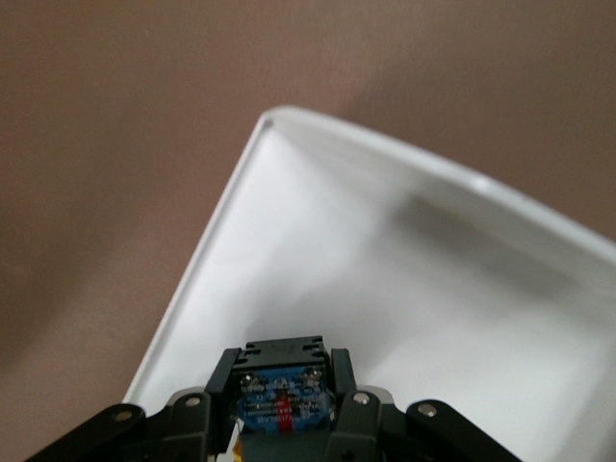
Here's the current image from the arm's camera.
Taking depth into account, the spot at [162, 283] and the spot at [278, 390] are 0.137 meters apart.
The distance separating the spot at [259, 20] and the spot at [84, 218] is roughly 0.164 meters.
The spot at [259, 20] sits 0.226 meters from the camera.
